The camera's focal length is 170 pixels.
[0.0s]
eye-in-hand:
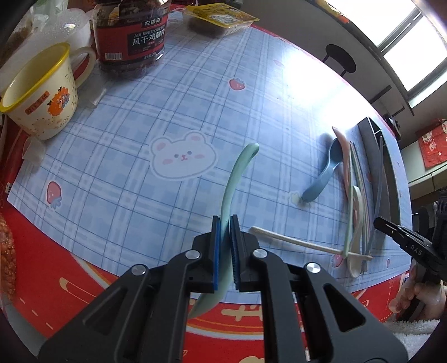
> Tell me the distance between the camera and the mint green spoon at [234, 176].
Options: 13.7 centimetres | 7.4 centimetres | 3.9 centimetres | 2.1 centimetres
13.7 centimetres
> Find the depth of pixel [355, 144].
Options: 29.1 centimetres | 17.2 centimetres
29.1 centimetres
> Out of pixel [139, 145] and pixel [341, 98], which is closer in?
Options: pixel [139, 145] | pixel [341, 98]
pixel [139, 145]
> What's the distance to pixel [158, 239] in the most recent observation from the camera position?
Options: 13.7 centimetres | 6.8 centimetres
13.7 centimetres
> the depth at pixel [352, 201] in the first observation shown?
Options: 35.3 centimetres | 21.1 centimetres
21.1 centimetres
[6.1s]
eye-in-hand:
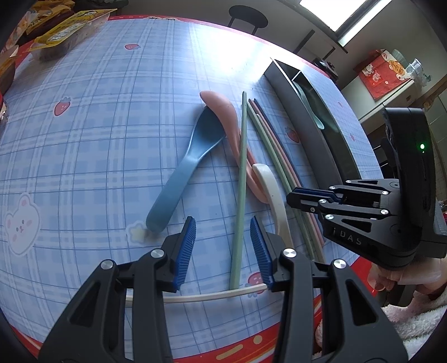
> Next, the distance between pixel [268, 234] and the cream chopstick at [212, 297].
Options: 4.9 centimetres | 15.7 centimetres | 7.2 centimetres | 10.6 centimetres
7.2 centimetres
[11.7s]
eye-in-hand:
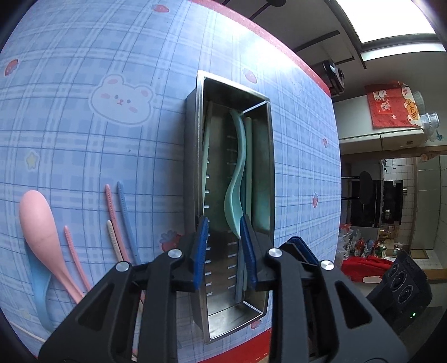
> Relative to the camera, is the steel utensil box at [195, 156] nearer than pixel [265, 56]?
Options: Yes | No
Yes
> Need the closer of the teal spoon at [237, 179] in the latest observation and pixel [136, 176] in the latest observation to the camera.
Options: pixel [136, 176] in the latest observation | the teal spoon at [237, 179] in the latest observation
pixel [136, 176] in the latest observation
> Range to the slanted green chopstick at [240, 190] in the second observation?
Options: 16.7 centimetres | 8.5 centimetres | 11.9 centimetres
16.7 centimetres
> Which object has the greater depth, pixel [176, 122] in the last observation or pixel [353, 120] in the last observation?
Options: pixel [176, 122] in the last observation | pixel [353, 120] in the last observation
pixel [353, 120] in the last observation
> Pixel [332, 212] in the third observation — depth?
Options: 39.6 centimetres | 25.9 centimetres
39.6 centimetres
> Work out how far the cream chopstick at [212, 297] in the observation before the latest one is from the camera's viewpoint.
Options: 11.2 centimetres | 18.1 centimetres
11.2 centimetres
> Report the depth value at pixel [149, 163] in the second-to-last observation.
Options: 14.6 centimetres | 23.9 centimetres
14.6 centimetres
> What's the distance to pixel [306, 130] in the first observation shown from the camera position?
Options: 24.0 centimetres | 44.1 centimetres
24.0 centimetres
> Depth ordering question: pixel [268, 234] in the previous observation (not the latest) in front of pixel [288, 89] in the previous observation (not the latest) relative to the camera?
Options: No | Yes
Yes
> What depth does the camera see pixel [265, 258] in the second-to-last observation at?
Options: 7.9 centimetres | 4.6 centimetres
7.9 centimetres
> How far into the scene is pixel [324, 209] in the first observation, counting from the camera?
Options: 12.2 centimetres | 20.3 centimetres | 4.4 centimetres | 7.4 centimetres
20.3 centimetres
